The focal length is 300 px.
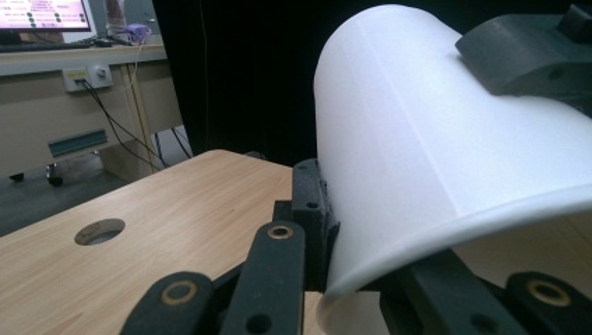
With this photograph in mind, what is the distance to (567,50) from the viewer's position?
6.0 cm

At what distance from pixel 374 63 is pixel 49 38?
1782mm

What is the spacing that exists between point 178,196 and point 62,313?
0.185m

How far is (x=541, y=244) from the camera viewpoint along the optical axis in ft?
0.378

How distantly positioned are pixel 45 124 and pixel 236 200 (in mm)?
1176

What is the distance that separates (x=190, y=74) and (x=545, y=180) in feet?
4.551

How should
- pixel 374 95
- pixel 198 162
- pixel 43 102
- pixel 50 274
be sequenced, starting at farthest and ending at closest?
pixel 43 102
pixel 198 162
pixel 50 274
pixel 374 95

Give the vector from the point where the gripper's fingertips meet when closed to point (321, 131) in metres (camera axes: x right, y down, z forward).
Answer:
(0.000, -0.021, 0.008)

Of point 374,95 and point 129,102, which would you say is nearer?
point 374,95

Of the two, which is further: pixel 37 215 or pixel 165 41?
pixel 37 215

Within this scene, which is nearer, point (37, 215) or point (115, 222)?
point (115, 222)

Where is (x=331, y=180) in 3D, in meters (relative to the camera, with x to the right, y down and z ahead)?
(0.011, 0.004, 0.094)

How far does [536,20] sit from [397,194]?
55 millimetres

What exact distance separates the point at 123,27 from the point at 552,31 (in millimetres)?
1919

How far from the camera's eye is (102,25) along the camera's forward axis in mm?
1589

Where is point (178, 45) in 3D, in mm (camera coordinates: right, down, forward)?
(-474, -494, 1221)

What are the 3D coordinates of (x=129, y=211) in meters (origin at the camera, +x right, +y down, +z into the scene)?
(-0.205, 0.055, 0.372)

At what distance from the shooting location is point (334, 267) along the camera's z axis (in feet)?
0.255

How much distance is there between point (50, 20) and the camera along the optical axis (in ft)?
4.317

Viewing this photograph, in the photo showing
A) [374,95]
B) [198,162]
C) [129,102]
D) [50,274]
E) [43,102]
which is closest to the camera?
[374,95]

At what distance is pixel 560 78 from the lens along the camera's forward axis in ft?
0.196

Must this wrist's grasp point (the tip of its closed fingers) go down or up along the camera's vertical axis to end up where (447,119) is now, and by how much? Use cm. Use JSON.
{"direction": "up", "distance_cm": 1.7}

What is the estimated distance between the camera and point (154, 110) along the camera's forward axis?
147.8 centimetres

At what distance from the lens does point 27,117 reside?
3.596 feet

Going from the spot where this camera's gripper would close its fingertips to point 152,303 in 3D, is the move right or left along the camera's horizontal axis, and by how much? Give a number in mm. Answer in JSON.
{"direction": "left", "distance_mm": 36}

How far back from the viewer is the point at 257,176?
449 mm

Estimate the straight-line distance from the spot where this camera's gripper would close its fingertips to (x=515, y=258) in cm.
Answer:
8.6
